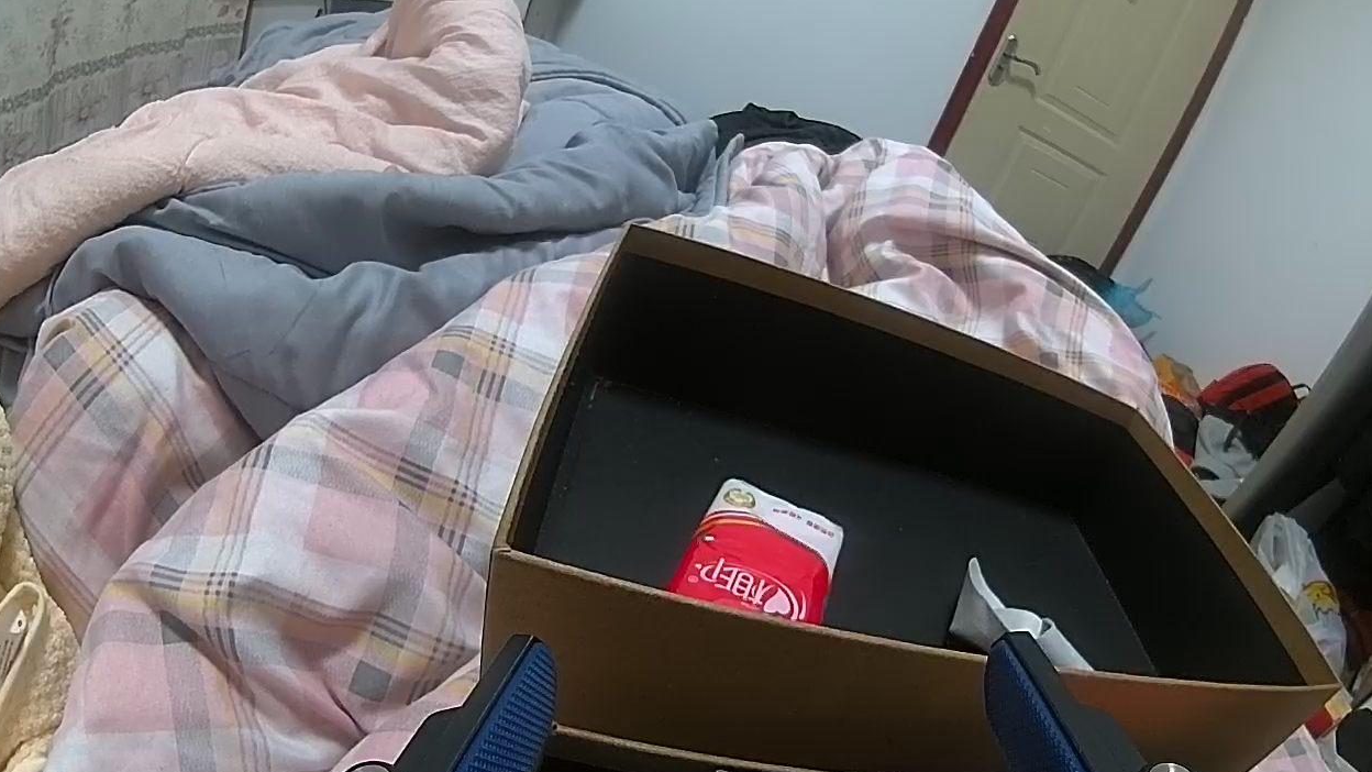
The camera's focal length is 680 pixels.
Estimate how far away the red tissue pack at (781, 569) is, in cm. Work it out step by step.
True span ~ 5.0 cm
Edge pixels: (695, 531), (829, 590)
Apparent span = sqrt((829 - 695)**2 + (590 - 531)**2) = 146 px
Depth = focal length * true span / apparent span = 680 * 5.0 / 146 = 23.3 cm
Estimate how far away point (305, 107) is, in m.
0.328
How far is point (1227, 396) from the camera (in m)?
1.518
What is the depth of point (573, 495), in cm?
26.2
